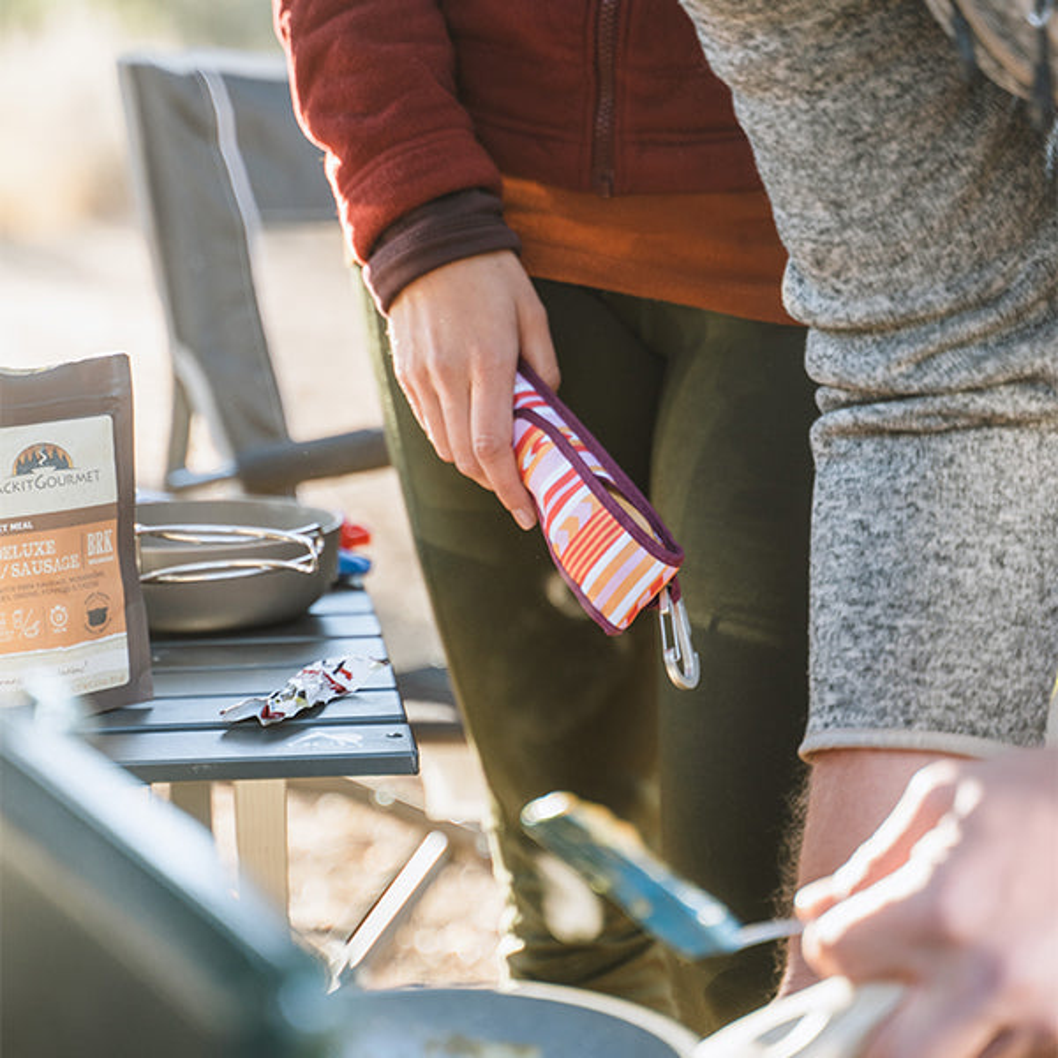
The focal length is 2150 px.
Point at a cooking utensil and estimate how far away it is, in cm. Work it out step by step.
Pixel: (642, 880)
Opposite edges: (526, 806), (755, 944)
Size in the image = √((755 - 526)² + (944 - 806)²) = 267 px
Physical size ≈ 11.0 cm
Depth = focal length × physical size / size in the image = 2150 × 11.0 / 267 = 88.6 cm
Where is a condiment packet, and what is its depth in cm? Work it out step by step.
Pixel: (307, 690)
Opposite edges: (226, 720), (387, 662)
Size in the image = √((387 - 226)² + (720 - 662)²) = 171 px
Physical size ≈ 11.4 cm
Depth = focal length × physical size / size in the image = 2150 × 11.4 / 171 = 143.3 cm
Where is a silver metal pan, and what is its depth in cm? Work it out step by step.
Pixel: (233, 561)
Opposite edges: (140, 570), (337, 551)
Size in the image = √((337 - 140)² + (570 - 551)²) = 198 px
Physical size ≈ 14.9 cm
Depth = focal length × physical size / size in the image = 2150 × 14.9 / 198 = 161.8 cm
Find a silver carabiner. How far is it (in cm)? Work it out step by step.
Pixel: (678, 642)
Opposite edges: (665, 586), (688, 690)
Size in the image = √((688 - 665)² + (690 - 586)²) = 107 px
Physical size ≈ 6.3 cm
Depth = focal length × physical size / size in the image = 2150 × 6.3 / 107 = 126.6 cm
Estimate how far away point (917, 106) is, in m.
1.09
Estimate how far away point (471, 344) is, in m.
1.37
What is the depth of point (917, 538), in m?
1.10
